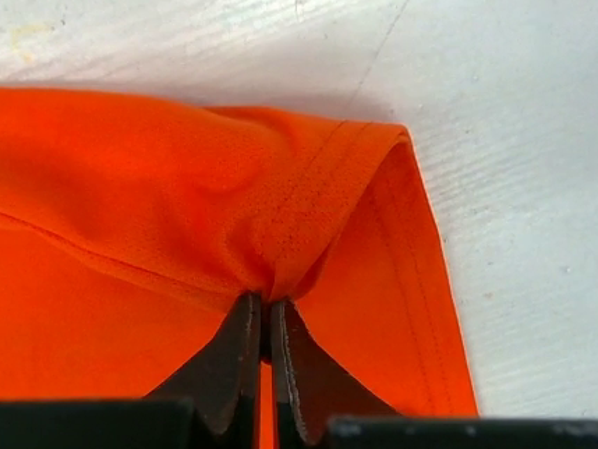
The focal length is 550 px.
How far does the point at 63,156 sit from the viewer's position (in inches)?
6.69

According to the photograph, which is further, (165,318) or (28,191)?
(165,318)

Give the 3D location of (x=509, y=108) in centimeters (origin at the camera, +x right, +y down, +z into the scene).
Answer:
(6.8, -3.8, 18.2)

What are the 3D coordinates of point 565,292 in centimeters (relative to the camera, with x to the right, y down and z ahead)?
(9.6, 2.5, 20.1)

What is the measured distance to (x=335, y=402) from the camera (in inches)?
3.08

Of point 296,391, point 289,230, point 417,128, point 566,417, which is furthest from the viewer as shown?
point 417,128

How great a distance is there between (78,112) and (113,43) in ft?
0.09

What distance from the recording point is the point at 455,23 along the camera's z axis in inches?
6.86

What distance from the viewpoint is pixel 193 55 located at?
0.18 m

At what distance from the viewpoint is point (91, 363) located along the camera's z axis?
0.21 metres

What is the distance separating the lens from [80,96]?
0.17 m

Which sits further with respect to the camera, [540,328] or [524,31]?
[540,328]

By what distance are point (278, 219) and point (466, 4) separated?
0.289ft

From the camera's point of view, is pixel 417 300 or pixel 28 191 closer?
pixel 28 191

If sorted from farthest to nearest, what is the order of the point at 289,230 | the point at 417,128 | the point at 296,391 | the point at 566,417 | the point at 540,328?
the point at 540,328 → the point at 417,128 → the point at 289,230 → the point at 296,391 → the point at 566,417

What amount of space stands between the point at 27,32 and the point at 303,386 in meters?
0.15

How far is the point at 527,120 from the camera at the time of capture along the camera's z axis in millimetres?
183

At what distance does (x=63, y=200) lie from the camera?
0.558ft

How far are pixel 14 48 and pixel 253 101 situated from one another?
0.08 m

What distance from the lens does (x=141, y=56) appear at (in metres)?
0.18

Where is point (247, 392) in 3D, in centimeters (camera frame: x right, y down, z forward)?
(-0.8, 2.6, 8.3)

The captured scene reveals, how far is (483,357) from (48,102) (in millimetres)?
178

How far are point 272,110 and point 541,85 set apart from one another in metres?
0.09
